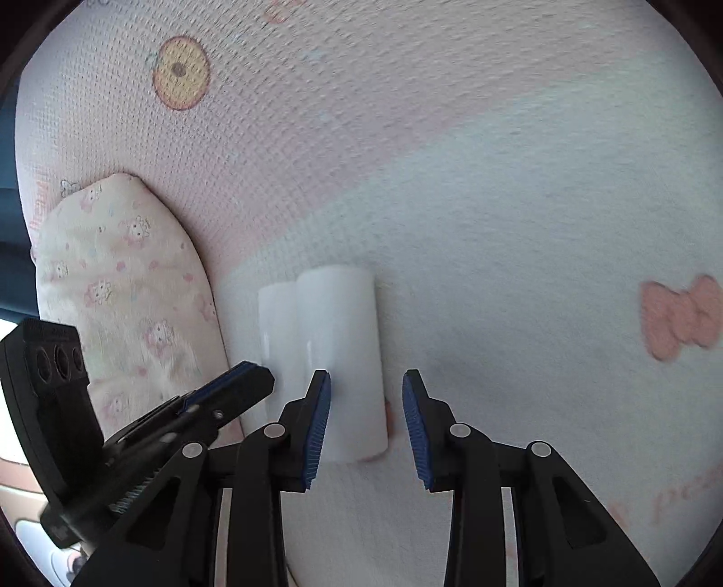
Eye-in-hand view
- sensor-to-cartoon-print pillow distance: 6.1 inches.
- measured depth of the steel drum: Not in this picture.
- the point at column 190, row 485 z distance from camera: 1.9 inches.
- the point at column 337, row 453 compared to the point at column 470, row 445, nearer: The point at column 470, row 445.
